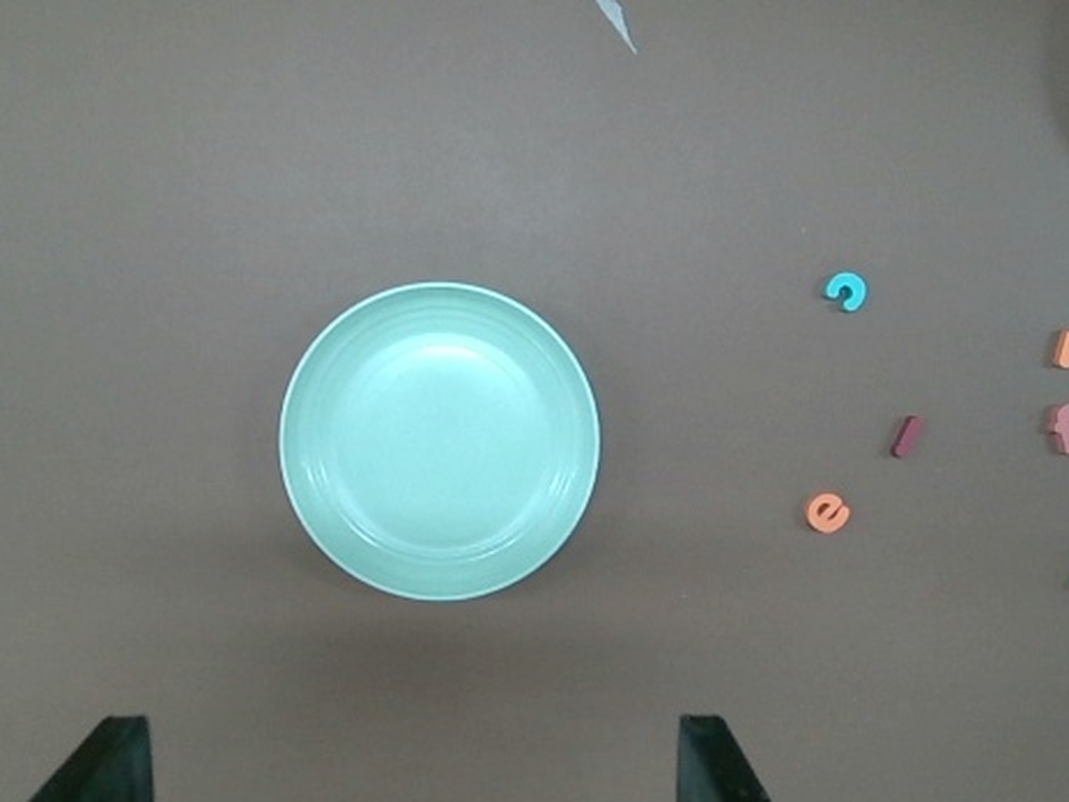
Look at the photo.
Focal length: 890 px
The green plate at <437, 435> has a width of 19.6 cm.
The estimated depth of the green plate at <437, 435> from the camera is 56.6 cm.
